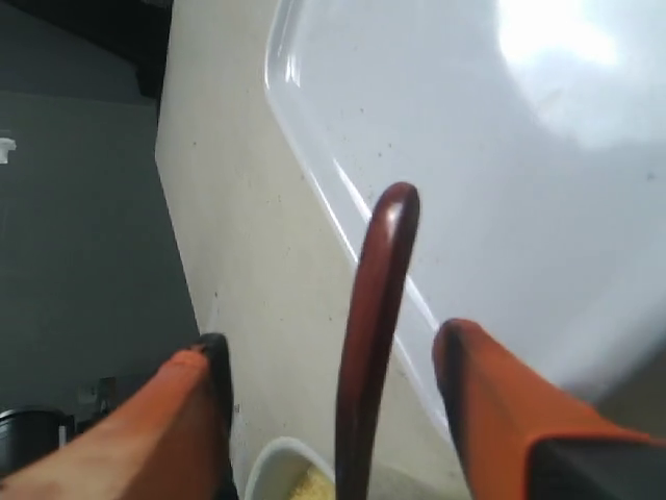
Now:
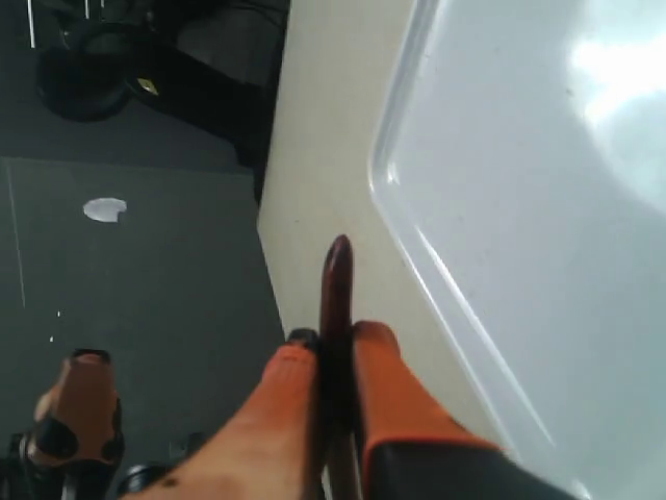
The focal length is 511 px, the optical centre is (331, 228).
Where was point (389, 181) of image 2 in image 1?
[288, 79]
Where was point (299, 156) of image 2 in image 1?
[195, 68]
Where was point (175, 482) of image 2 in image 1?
on the gripper
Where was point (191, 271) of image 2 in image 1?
[89, 210]
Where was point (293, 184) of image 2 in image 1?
[190, 101]
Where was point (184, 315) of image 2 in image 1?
[83, 257]
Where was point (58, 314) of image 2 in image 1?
out of view
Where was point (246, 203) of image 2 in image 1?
[150, 137]
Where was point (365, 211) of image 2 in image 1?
[264, 121]
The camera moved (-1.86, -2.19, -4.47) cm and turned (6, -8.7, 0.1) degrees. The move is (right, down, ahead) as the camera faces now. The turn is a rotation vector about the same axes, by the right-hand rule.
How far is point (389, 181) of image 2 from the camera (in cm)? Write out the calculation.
Same point in image 1: (288, 79)
Lens distortion: small
Corrected for the turn = (288, 79) rotated by (-6, 8.7, -0.1) degrees = (366, 136)
Parallax in y = 136 - 181 = -45 px
Pixels from centre = 136 - 228 = -92 px
Depth = (focal length * move down - pixels from centre * move ahead) / parallax = (511 * (-2.19) - (-92) * (-4.47)) / (-45) = (-1119.09 - 411.24) / (-45) = -1530.33 / (-45) = 34.0 cm
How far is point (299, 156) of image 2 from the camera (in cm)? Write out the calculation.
Same point in image 1: (195, 68)
Lens distortion: small
Corrected for the turn = (195, 68) rotated by (-6, 8.7, -0.1) degrees = (278, 129)
Parallax in y = 129 - 156 = -27 px
Pixels from centre = 129 - 228 = -99 px
Depth = (focal length * move down - pixels from centre * move ahead) / parallax = (511 * (-2.19) - (-99) * (-4.47)) / (-27) = (-1119.09 - 442.53) / (-27) = -1561.62 / (-27) = 57.8 cm
